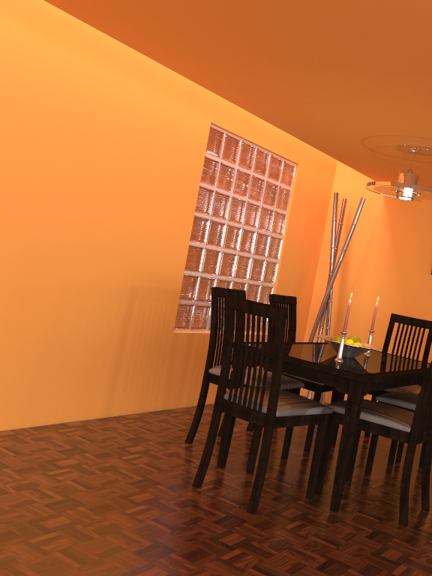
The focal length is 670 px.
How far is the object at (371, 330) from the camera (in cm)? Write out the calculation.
Opposite edges: (377, 296), (373, 349)
Actual span: about 28.4 cm
Span in the image = sqrt((377 - 373)^2 + (349 - 296)^2) = 53 px
Distance from the camera = focal length * actual span / span in the image = 670 * 28.4 / 53 = 359.0 cm
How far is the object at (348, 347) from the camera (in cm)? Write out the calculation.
Opposite edges: (318, 337), (381, 349)
Actual span: about 31.7 cm
Span in the image = sqrt((381 - 318)^2 + (349 - 337)^2) = 64 px
Distance from the camera = focal length * actual span / span in the image = 670 * 31.7 / 64 = 331.9 cm
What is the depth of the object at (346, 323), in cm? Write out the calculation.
Opposite edges: (350, 293), (339, 362)
Actual span: about 32.1 cm
Span in the image = sqrt((350 - 339)^2 + (362 - 293)^2) = 70 px
Distance from the camera = focal length * actual span / span in the image = 670 * 32.1 / 70 = 307.2 cm
